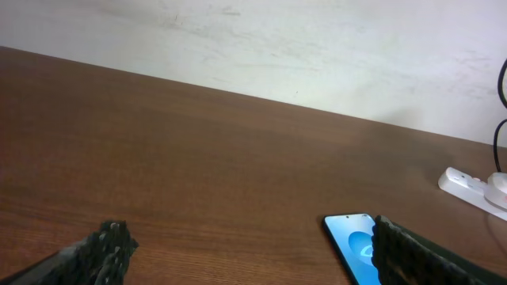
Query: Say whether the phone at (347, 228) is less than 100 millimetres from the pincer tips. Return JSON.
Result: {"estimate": false}
